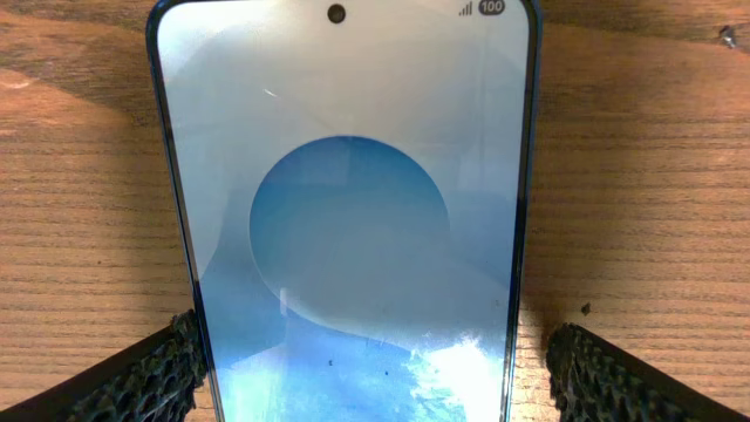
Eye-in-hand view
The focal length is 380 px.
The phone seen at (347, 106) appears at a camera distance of 0.076 m.
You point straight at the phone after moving 0.005 m left and 0.058 m up.
